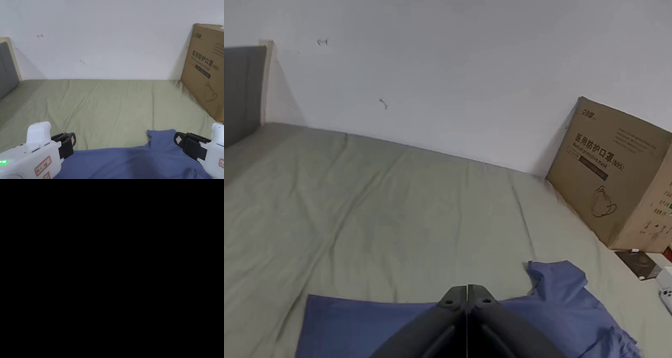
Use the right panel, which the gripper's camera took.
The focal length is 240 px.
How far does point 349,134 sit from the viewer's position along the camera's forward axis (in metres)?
1.01

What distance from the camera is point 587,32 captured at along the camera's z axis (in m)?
0.91

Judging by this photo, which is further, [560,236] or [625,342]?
[560,236]

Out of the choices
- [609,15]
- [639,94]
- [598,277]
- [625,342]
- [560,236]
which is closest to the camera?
[625,342]

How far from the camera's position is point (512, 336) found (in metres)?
0.06

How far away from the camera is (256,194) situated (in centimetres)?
48.5

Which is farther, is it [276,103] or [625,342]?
[276,103]

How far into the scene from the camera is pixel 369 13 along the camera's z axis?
81.2cm

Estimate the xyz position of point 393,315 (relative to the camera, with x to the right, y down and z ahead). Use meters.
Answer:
(-0.094, 0.221, 0.345)

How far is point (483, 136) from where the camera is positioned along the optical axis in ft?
3.69

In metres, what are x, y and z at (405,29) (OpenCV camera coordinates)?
(-0.185, -0.622, 0.868)

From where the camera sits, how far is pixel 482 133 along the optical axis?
1.12 meters

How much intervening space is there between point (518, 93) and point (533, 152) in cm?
32.7

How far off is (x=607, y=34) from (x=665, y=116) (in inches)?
29.37

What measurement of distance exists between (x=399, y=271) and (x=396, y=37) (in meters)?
0.90

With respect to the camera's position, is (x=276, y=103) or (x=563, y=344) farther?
(x=276, y=103)

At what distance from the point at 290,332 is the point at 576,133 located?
51.21 inches

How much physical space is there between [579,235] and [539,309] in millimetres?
453

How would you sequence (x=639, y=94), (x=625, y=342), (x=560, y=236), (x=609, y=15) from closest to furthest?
(x=625, y=342)
(x=560, y=236)
(x=609, y=15)
(x=639, y=94)

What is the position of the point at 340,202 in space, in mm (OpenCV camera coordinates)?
(-276, 57, 575)

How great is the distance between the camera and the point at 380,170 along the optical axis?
0.79m

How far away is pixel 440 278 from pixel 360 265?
0.522ft

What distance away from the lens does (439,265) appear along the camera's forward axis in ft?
1.58
